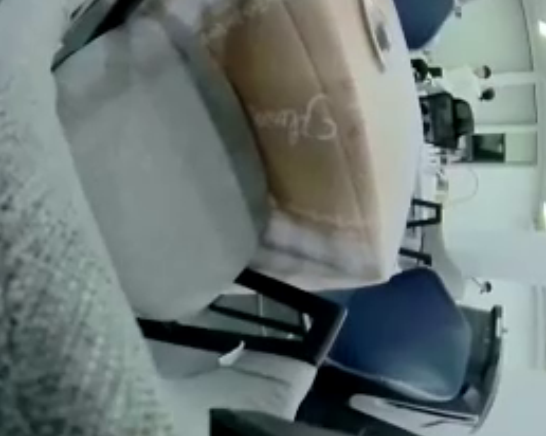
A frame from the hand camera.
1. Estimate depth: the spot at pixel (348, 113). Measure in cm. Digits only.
41.6
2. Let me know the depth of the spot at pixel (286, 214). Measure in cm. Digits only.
55.6
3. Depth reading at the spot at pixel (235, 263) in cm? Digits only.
55.8
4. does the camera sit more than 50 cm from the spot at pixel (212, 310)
Yes
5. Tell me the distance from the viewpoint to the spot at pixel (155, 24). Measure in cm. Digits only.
41.5
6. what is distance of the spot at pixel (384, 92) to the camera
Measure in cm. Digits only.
56.6
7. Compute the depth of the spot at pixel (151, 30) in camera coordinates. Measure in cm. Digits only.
40.2
